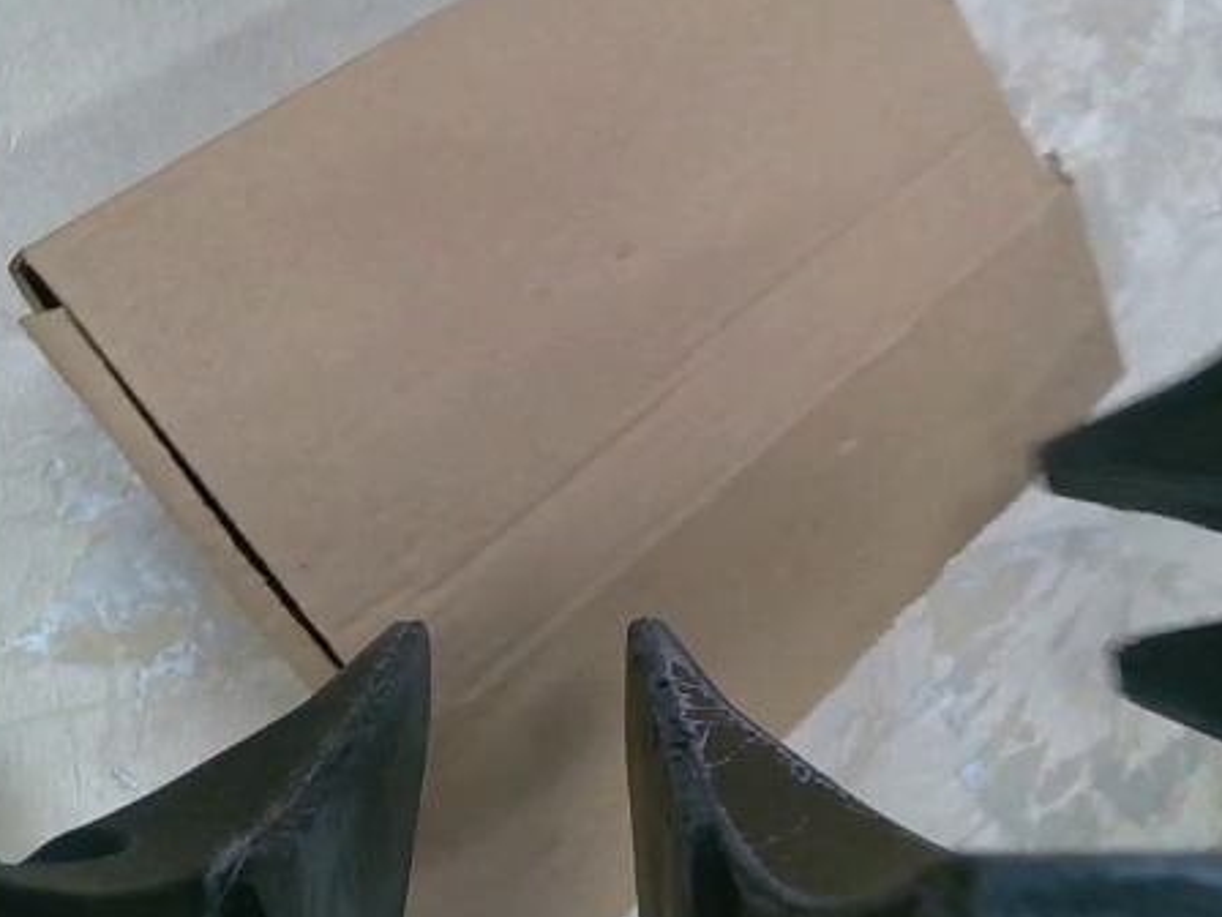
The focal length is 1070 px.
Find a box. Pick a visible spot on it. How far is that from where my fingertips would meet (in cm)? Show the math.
Where the fingertips would meet: pixel (527, 646), depth ≈ 14.8 cm
Box: pixel (661, 287), depth ≈ 18.3 cm
Forward = object depth - fingertip depth = 18.3 - 14.8 = 3.5 cm
Right of the fingertips ≈ 2.1 cm
Down from the fingertips ≈ -5.6 cm
Total distance = √(forward² + right² + down²) = √(3.5² + 2.1² + (-5.6)²) = 6.9 cm
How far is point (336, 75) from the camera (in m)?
0.166
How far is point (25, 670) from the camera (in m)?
0.191
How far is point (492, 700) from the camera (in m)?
0.166
